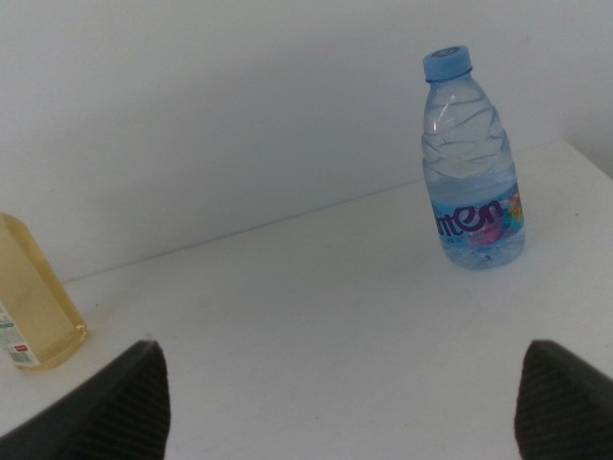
The breadth of the bottle seen at x=470, y=174 is about 6.0 centimetres.
The range from the camera to the bottle seen at x=470, y=174 is 40.3 centimetres.
The span of the bottle seen at x=470, y=174 along its longest direction is 16.3 centimetres.
